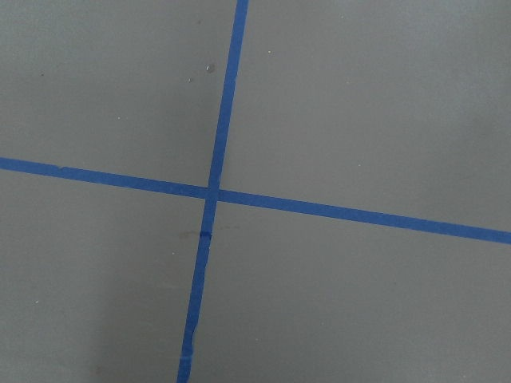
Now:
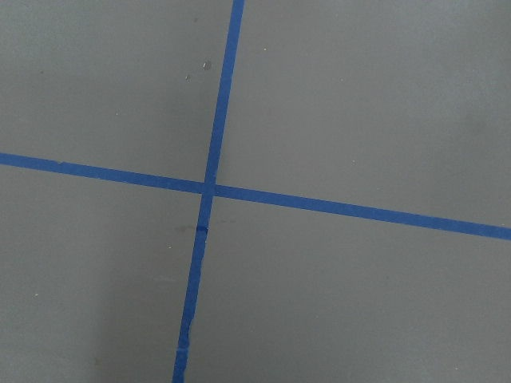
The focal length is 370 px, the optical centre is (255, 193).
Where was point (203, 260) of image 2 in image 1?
[206, 266]
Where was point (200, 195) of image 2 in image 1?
[203, 200]
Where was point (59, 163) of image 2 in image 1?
[60, 167]
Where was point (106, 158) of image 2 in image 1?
[108, 162]
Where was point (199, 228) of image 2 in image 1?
[202, 234]
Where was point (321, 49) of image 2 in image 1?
[326, 51]
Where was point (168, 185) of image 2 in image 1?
[171, 190]
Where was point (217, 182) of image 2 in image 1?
[221, 187]
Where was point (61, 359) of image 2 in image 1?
[62, 367]
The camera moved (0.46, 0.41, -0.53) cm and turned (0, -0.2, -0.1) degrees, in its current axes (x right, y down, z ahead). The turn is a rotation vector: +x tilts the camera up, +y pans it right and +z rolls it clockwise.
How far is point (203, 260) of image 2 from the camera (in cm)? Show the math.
Same point in image 1: (206, 266)
Lens distortion: small
Corrected for the turn = (206, 266) rotated by (0, 0.2, 0.1) degrees = (207, 266)
Shift in y = 266 - 260 = 6 px, too small to triangulate
Depth ~ 31.6 cm
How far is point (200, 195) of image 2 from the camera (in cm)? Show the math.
Same point in image 1: (203, 200)
Lens distortion: small
Corrected for the turn = (203, 200) rotated by (0, 0.2, 0.1) degrees = (204, 200)
Shift in y = 200 - 195 = 5 px, too small to triangulate
Depth ~ 32.0 cm
